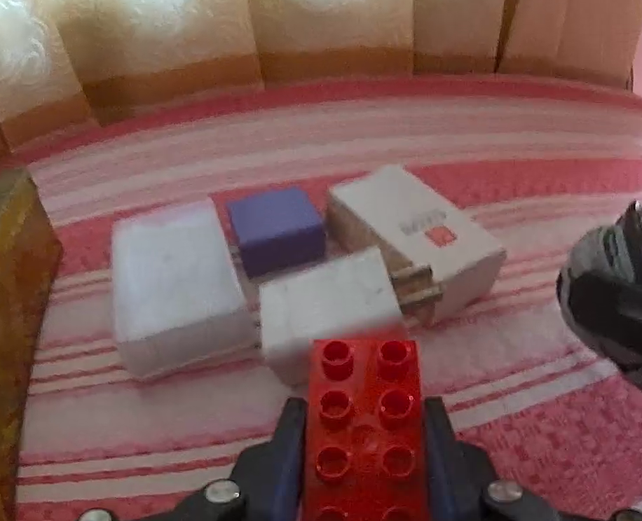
Range to the translucent white box seen at (173, 286)? around 15.5 centimeters
distance from camera to the red toy brick seen at (366, 447)? around 9.8 centimeters
The point at (270, 295) — depth? around 15.1 centimeters
the depth at the purple box seen at (275, 230)? around 18.5 centimeters
Between the white carton seen at (418, 237) and the red toy brick seen at (366, 447), what's the distance? around 9.4 centimeters
What's the as-the-crow-flies distance from the white charger plug seen at (331, 314) to the translucent white box seen at (173, 286)? around 6.2 centimeters
